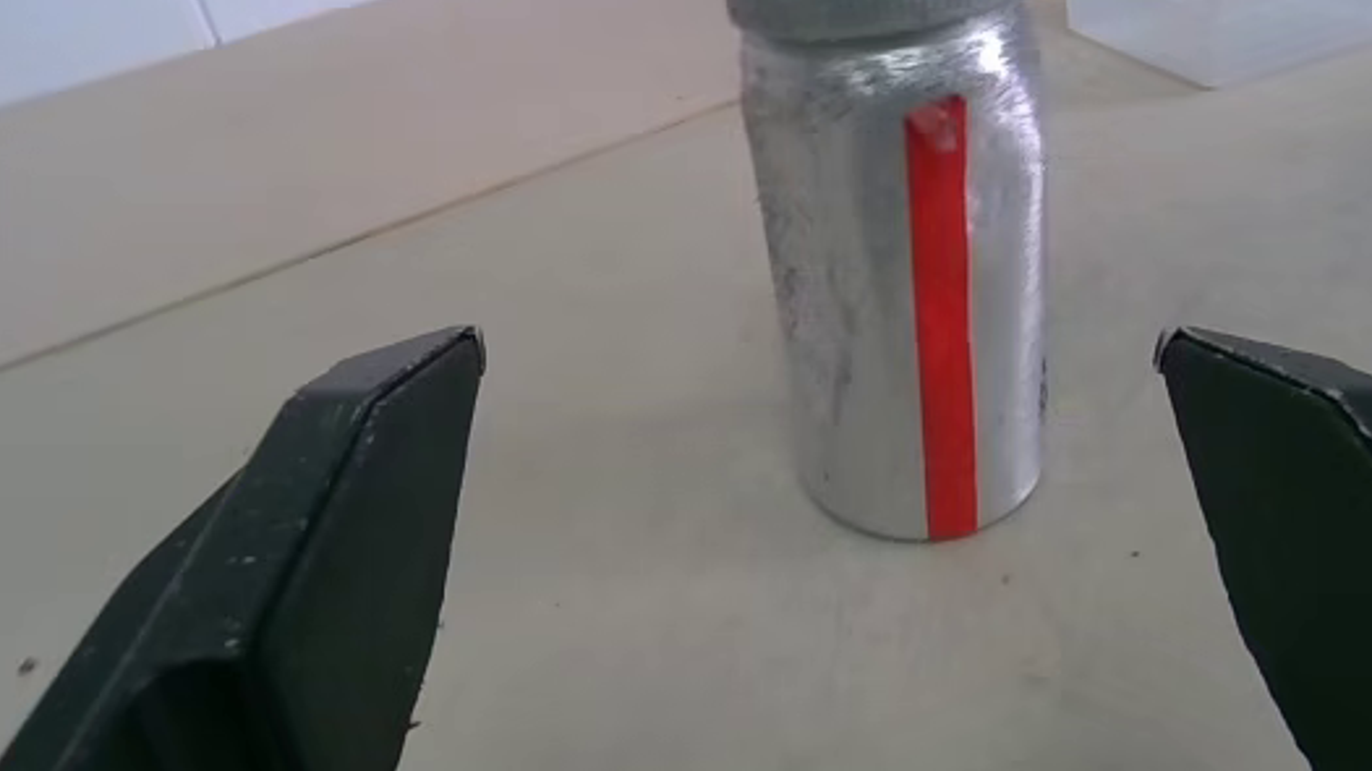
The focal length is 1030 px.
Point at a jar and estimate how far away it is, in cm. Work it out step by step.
Pixel: (908, 278)
Edges: (763, 229), (1042, 216)
Apparent span = √((1042 − 763)² + (229 − 216)²) = 279 px
Actual span ≈ 4.6 cm
Depth = focal length × actual span / apparent span = 1030 × 4.6 / 279 = 17.0 cm
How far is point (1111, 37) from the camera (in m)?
0.383
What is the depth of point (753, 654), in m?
0.172
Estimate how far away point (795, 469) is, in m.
0.211
